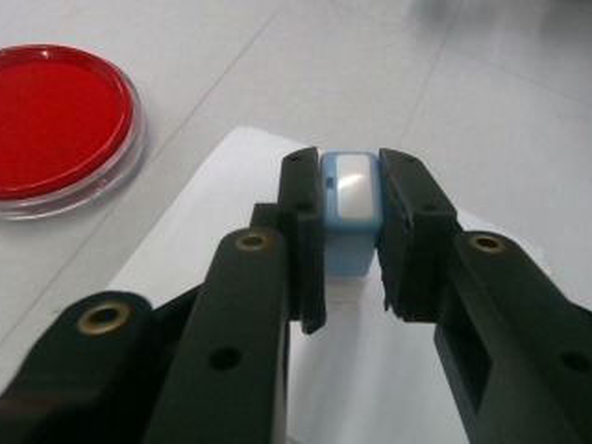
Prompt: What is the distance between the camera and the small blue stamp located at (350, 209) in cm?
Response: About 10.1 centimetres.

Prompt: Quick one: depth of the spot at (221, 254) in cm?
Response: About 7.7 centimetres.

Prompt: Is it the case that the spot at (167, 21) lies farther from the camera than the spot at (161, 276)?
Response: Yes.

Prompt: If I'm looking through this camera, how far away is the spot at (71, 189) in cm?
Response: About 14.9 centimetres.

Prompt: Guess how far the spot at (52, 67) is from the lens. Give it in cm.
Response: About 17.5 centimetres.

